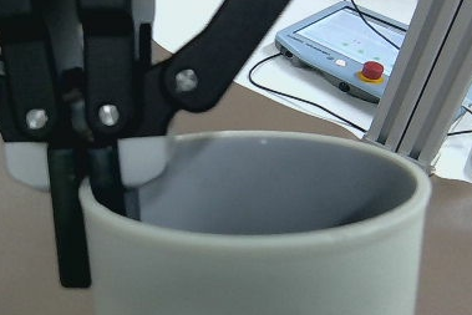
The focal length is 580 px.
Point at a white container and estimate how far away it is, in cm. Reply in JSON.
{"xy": [255, 298], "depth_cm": 11.2}
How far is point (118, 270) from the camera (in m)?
0.127
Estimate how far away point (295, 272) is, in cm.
11.1
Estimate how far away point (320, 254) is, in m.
0.110
